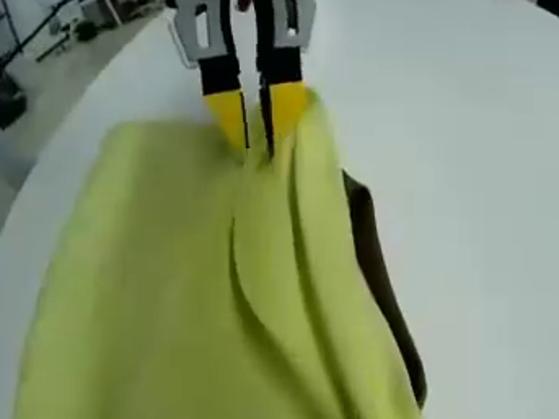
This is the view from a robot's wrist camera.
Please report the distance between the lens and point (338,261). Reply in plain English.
Point (338,261) lies at roughly 170 millimeters from the camera.
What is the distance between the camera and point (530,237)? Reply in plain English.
Point (530,237) sits 183 millimeters from the camera.
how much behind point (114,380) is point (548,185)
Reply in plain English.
The depth gap between point (114,380) and the farther point (548,185) is 57 millimeters.
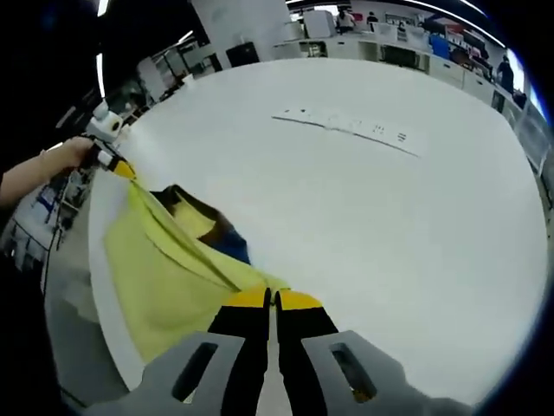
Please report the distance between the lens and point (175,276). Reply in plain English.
Point (175,276) lies at roughly 188 millimeters from the camera.
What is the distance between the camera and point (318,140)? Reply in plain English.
Point (318,140) sits 270 millimeters from the camera.
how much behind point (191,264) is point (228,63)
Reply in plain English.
The depth gap between point (191,264) and the farther point (228,63) is 2191 millimeters.
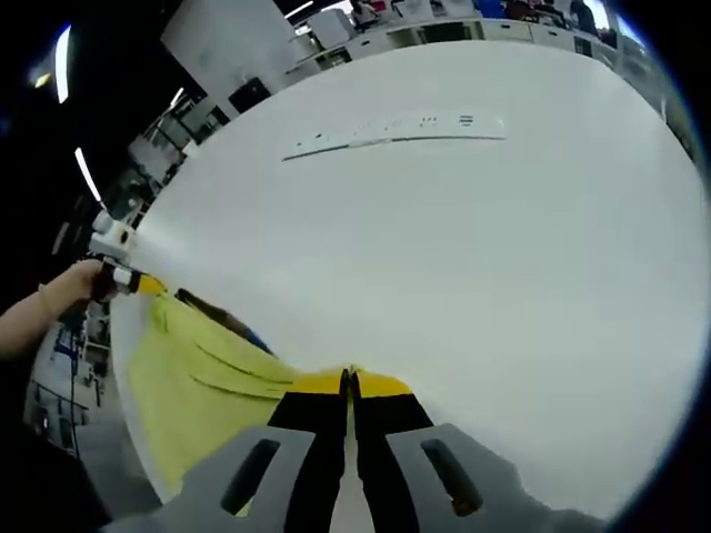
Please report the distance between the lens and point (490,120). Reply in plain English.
Point (490,120) lies at roughly 179 millimeters from the camera.
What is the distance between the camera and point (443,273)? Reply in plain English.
Point (443,273) sits 135 millimeters from the camera.
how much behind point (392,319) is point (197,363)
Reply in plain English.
The depth gap between point (392,319) and the farther point (197,363) is 50 millimeters.
